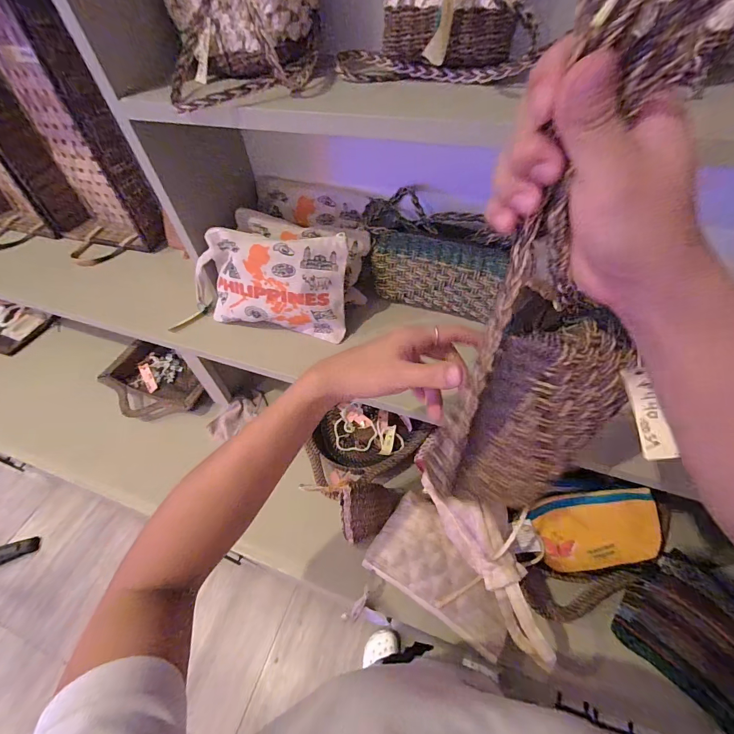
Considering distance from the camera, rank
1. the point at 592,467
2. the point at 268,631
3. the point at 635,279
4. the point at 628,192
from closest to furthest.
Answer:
the point at 628,192 < the point at 635,279 < the point at 592,467 < the point at 268,631

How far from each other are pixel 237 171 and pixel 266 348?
503 mm

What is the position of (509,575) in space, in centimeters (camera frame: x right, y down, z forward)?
(16.1, 23.5, 40.0)

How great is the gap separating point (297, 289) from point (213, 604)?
1.412 metres

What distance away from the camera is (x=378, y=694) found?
9.59 inches

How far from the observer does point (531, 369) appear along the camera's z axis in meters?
0.243

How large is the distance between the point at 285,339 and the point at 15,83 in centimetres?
67.9

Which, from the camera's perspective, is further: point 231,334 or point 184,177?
point 231,334

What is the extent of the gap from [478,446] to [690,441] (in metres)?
0.133

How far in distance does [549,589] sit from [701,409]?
42.9 cm

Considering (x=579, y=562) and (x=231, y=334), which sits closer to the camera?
(x=579, y=562)

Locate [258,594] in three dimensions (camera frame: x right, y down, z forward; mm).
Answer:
(-417, 875, 1362)

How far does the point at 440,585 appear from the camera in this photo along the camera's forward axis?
459 millimetres

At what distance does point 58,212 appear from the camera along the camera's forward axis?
2.482ft

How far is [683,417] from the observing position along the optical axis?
205 mm

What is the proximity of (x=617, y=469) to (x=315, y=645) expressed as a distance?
1.333m

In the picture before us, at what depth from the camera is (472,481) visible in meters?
0.321

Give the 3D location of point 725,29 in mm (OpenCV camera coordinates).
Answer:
(267, -251, 264)

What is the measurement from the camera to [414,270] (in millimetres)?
515

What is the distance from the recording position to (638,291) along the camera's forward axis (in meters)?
0.172

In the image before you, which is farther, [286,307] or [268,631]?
[268,631]

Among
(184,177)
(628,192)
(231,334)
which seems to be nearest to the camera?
(628,192)

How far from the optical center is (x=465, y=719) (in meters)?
0.227
